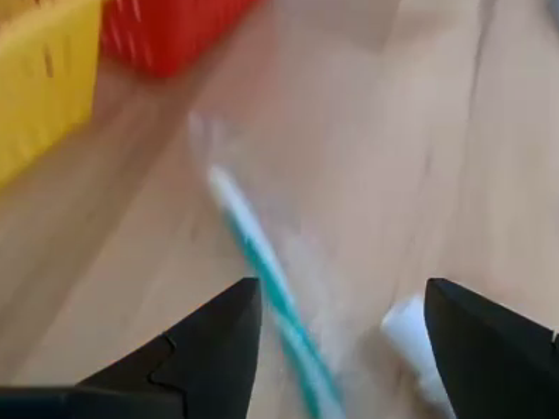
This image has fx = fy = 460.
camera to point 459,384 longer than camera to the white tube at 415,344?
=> no
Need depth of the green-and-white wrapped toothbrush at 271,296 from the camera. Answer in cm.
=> 14.3 centimeters
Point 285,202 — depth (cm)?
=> 16.6 centimeters
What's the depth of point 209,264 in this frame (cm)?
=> 14.9 centimeters
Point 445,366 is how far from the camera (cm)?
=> 9.2 centimeters
